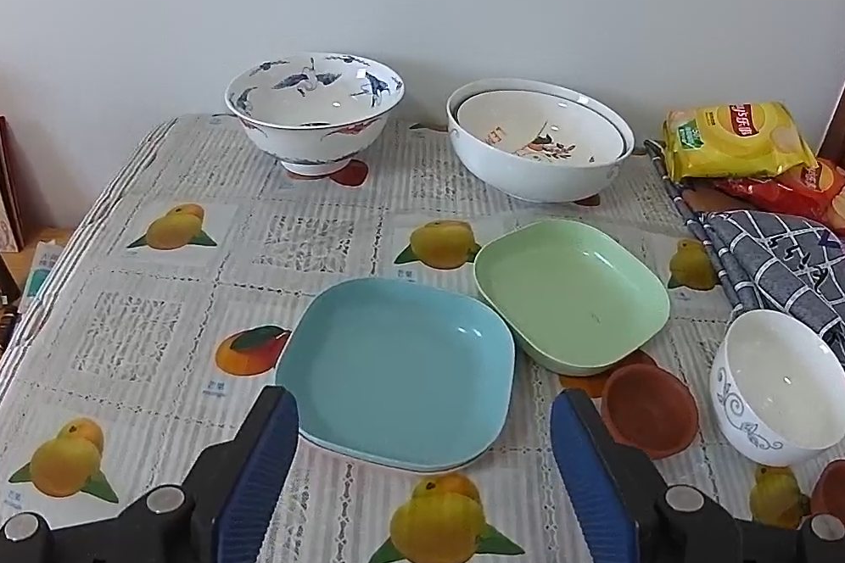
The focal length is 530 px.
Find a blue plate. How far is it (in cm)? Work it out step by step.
Location: (399, 374)
Edges: (287, 345), (510, 401)
Apparent span = √((510 - 287)² + (401 - 345)²) = 230 px
Real span ≈ 14.6 cm
Distance from the camera = focal length · real span / apparent span = 530 · 14.6 / 230 = 33.6 cm
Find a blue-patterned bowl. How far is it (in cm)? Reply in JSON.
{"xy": [314, 107], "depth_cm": 56.9}
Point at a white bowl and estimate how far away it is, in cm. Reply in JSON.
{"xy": [780, 387], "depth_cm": 33.7}
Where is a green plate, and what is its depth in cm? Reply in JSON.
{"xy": [573, 295], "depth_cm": 41.9}
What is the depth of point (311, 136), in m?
0.447
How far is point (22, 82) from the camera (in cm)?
55.4
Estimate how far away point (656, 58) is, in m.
0.580
